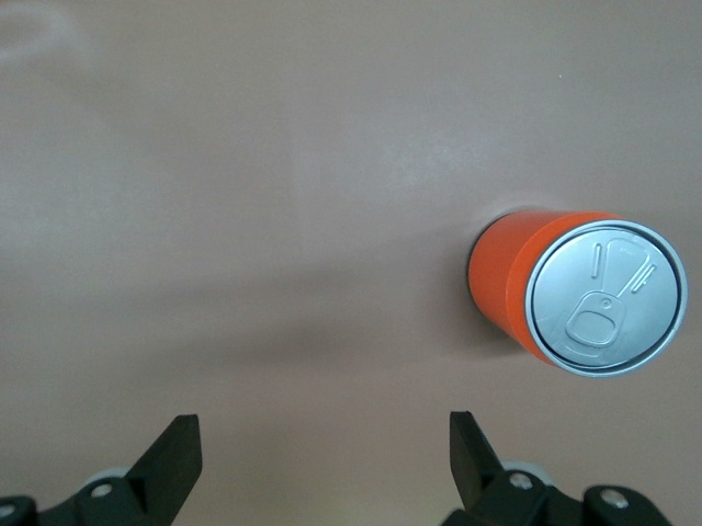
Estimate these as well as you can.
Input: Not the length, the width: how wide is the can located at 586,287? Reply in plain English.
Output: Approximately 6.6 inches.
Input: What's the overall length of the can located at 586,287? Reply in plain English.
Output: Somewhere around 9.9 inches.
